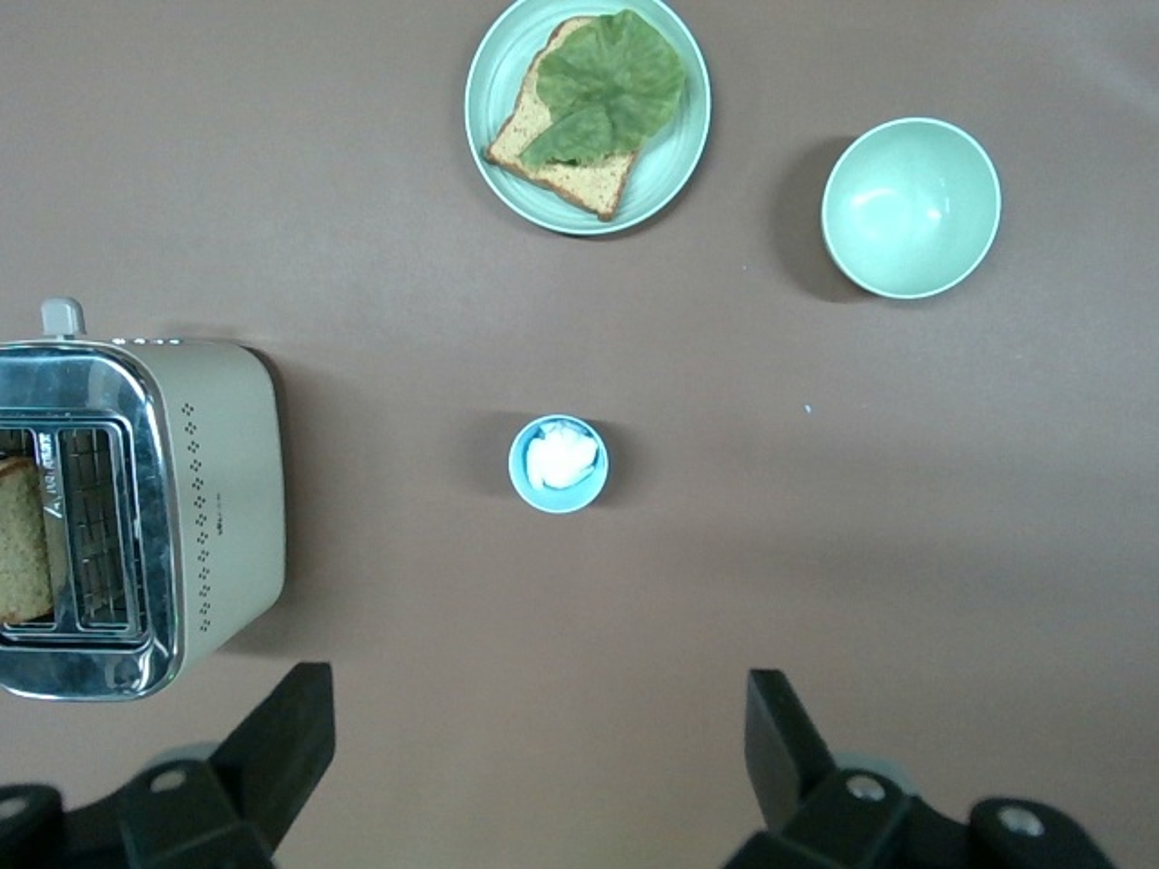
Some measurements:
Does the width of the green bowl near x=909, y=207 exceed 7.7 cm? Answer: yes
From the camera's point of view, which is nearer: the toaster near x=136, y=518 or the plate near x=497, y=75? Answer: the toaster
